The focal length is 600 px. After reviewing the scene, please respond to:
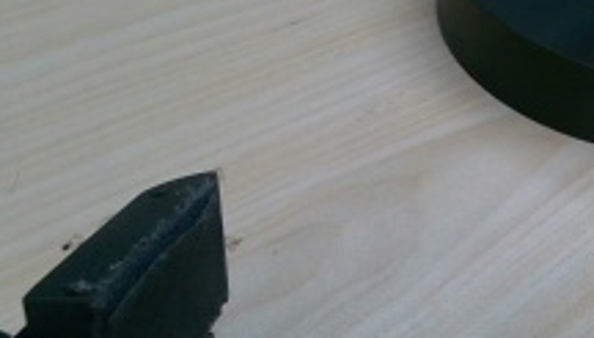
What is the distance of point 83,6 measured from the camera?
0.872 ft

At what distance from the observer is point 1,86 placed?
0.785 feet

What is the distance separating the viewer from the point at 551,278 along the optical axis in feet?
0.546

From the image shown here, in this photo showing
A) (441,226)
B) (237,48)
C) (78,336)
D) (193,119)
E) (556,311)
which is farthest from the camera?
(237,48)

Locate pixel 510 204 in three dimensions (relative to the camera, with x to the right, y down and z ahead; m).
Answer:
(0.068, 0.012, 0.184)

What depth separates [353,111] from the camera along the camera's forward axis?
0.216m

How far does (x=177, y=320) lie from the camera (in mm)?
82

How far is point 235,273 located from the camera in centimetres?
18.0

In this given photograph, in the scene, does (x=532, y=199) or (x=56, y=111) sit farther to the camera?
(x=56, y=111)

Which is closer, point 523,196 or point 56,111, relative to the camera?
point 523,196

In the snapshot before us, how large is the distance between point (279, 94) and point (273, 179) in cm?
3.9

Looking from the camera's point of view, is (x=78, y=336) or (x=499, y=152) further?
(x=499, y=152)

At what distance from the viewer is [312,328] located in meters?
0.167

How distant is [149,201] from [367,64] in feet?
0.515

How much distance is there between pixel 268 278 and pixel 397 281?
0.123 feet

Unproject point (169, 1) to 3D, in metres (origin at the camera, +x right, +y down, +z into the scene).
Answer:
(-0.052, -0.071, 0.265)

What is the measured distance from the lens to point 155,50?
0.804 ft

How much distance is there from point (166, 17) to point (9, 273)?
11.9 cm

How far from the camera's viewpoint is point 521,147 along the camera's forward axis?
198 millimetres

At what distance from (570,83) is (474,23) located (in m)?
0.042

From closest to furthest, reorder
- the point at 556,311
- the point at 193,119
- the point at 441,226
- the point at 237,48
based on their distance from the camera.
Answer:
the point at 556,311
the point at 441,226
the point at 193,119
the point at 237,48

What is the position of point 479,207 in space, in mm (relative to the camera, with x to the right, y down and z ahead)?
(59, 12, 185)

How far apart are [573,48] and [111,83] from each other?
178 millimetres
